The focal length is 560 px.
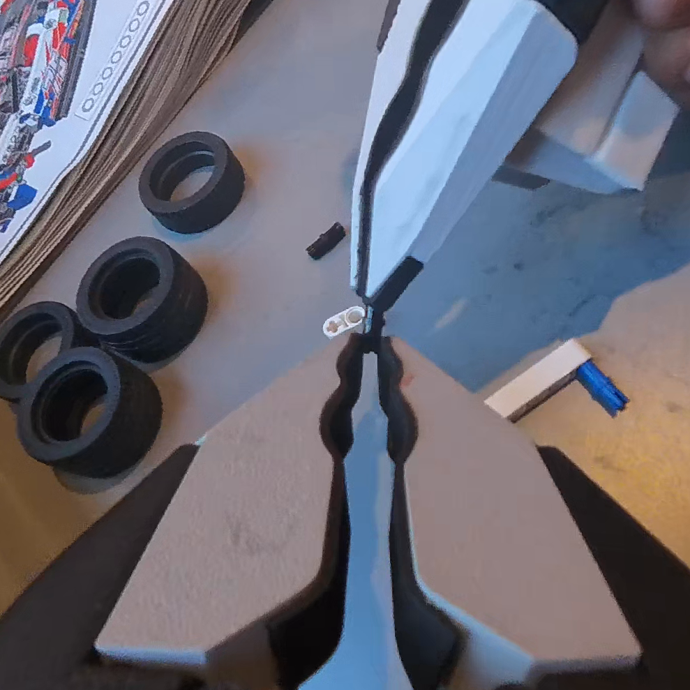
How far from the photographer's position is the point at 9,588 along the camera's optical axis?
196 mm

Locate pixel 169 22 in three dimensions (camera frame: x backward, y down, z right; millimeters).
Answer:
(-263, -138, -75)

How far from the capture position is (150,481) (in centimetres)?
8.9

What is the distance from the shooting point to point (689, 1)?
0.114 m

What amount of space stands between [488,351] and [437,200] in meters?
0.072

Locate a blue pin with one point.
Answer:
[601,389]

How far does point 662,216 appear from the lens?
7.02 inches

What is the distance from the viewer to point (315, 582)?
0.070 metres

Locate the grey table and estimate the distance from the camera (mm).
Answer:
(682, 325), 161 mm

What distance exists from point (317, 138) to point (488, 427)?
18.2 cm

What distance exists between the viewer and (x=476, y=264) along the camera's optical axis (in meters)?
0.193

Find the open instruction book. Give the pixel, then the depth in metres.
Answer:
(8, 100), 0.299 metres

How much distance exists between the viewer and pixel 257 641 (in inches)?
2.51

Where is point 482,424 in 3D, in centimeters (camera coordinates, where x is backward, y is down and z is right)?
(-9.8, 1.5, 2.5)

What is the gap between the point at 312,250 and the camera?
213mm
